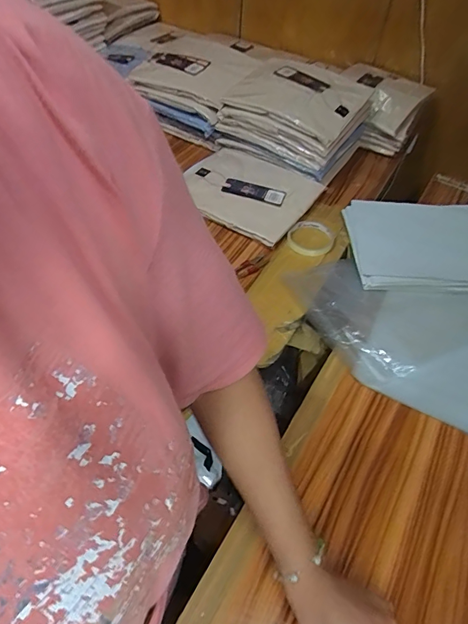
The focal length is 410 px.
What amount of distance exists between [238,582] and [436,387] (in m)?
0.346

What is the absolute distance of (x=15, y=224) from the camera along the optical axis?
14.6 cm

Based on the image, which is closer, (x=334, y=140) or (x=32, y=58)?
(x=32, y=58)

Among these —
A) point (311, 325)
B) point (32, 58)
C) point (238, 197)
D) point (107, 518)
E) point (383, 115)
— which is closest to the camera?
point (32, 58)

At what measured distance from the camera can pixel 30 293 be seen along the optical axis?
0.151 metres

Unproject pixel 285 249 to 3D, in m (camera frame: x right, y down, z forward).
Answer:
(0.094, -0.113, 0.746)

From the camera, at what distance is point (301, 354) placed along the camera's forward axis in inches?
25.92

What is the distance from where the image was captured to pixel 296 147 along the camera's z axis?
82.1 cm

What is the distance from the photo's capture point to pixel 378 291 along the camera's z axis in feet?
2.219

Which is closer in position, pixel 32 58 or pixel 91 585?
pixel 32 58

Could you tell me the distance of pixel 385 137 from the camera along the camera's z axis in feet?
3.067

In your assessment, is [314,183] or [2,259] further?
[314,183]

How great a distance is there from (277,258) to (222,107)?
36.7 cm

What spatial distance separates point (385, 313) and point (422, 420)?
0.169 m

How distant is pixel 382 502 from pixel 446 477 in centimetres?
8.7

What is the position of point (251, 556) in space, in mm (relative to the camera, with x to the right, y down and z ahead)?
(18, 242, 411)

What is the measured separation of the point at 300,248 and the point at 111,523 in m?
0.622

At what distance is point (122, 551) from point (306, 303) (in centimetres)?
50.8

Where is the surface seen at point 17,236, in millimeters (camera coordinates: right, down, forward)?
(-77, -27, 146)

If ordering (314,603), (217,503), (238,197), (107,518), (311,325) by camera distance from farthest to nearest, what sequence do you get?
1. (217,503)
2. (238,197)
3. (311,325)
4. (314,603)
5. (107,518)

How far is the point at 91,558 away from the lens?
172 millimetres

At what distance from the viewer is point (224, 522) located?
1.262m

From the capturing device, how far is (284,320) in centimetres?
63.5
